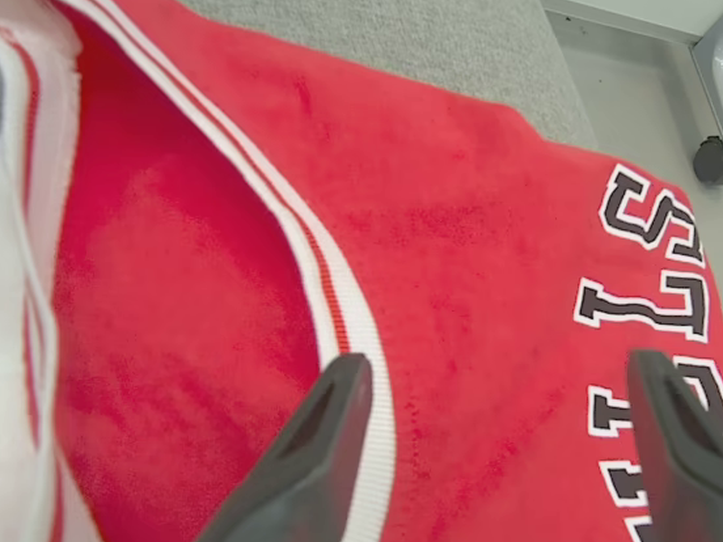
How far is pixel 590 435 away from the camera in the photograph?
0.513 ft

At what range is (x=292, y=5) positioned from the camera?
22.6 cm

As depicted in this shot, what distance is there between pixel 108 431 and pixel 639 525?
123 millimetres

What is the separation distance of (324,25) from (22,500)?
0.554 feet

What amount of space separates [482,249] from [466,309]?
1.7cm

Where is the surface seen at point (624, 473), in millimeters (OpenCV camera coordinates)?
(67, 52, 154)

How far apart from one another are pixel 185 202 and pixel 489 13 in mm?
180

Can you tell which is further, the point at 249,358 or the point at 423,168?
the point at 423,168

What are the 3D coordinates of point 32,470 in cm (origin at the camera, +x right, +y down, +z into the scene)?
(-6.0, 3.7, 12.6)

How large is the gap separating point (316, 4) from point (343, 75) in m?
0.07

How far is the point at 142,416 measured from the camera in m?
0.13

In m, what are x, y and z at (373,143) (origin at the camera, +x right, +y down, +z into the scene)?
(0.003, -0.031, 0.162)

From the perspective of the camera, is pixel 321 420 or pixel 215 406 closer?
pixel 321 420

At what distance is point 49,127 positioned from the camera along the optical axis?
5.49 inches

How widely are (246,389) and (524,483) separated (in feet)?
0.22

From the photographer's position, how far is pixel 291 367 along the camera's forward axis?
136 mm

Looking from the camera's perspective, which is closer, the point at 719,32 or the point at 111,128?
the point at 111,128

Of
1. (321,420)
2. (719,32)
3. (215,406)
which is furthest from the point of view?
(719,32)

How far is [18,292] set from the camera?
138 mm

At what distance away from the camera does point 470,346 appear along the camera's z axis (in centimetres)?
15.1

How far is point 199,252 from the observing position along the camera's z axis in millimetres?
145

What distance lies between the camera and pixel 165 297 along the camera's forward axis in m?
0.14

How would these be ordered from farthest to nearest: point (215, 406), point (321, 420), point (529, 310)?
1. point (529, 310)
2. point (215, 406)
3. point (321, 420)
